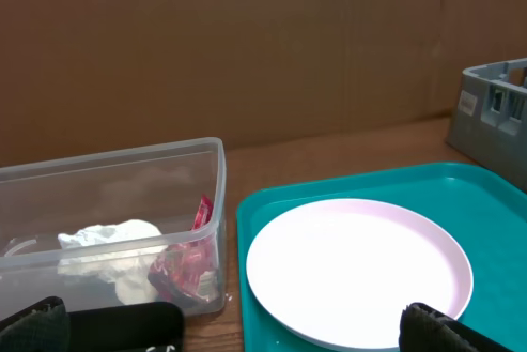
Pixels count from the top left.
Which way is the white plate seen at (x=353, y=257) from the gripper, left or right? Reply in plain English.
Answer: From the hand's current position, the white plate is to the right.
State the lateral offset of the teal tray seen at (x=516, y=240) with respect to the gripper tips. Measure in centimetres. Reply in plain English.
Answer: The sideways correction needed to align the end effector with the teal tray is 26.5 cm to the right.
Given the gripper's current pointing direction, how far ahead of the fingertips is the teal tray? Measure in centimetres. Reply in plain English.
Answer: Along where the gripper points, the separation between its tips and the teal tray is 20.2 cm.
Looking down the gripper's axis, how far ahead of the tips is the white plate? Measure in centimetres. Reply in plain English.
Answer: Ignoring sideways offset, the white plate is ahead of the fingertips along the tool axis by 20.1 cm.
